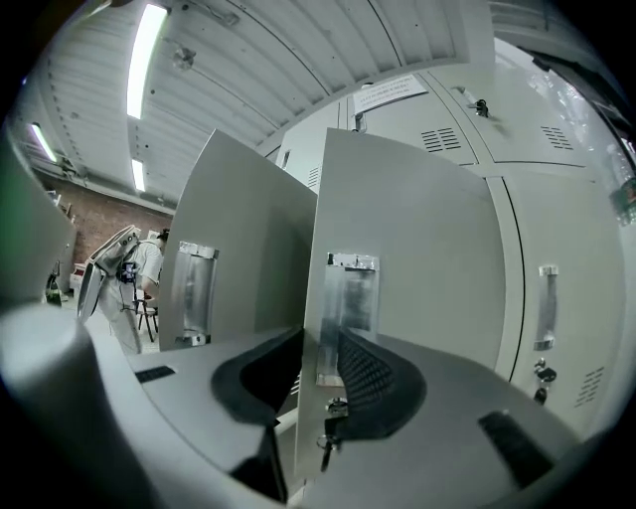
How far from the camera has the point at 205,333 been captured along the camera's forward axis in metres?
0.127

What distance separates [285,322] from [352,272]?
15.3cm

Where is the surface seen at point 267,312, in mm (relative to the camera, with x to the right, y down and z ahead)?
(-73, 81, 192)

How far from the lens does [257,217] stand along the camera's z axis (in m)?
0.187

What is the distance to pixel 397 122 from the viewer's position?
261mm

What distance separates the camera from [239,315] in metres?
0.162

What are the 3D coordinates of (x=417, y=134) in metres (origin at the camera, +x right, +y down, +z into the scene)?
(0.199, -0.246, 0.229)

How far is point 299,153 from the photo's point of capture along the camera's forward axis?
0.459 metres

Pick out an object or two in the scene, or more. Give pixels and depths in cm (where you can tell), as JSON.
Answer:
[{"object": "recessed handle", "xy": [346, 297], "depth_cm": 11.3}, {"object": "key", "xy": [327, 435]}]

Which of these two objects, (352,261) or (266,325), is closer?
(352,261)

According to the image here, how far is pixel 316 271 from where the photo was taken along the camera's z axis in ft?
0.377

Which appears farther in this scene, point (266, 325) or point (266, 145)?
point (266, 145)

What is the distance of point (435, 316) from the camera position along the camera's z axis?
0.114 metres

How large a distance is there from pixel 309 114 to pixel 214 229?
5.771ft

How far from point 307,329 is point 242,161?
21.2 cm

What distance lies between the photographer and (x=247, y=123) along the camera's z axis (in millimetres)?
1375

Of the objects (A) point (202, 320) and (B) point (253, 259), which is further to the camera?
(B) point (253, 259)

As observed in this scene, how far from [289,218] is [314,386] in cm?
21.5
